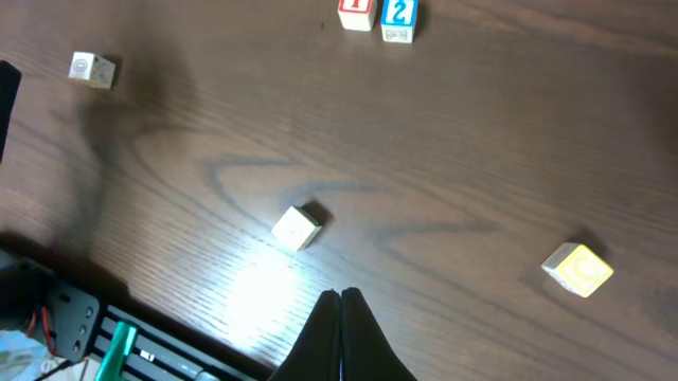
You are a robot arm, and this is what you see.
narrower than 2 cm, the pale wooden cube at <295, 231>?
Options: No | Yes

No

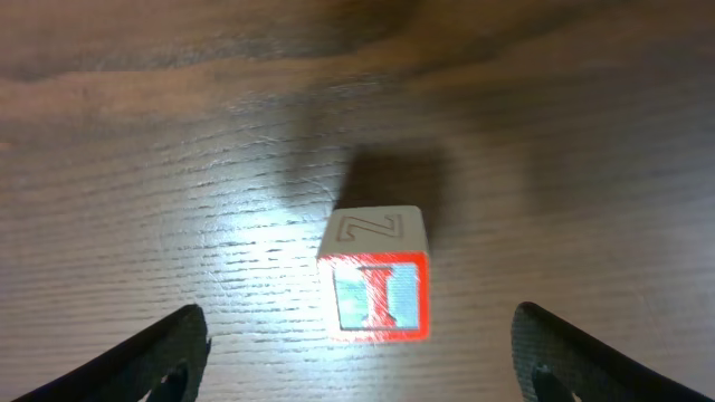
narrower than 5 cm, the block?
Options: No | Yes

Yes

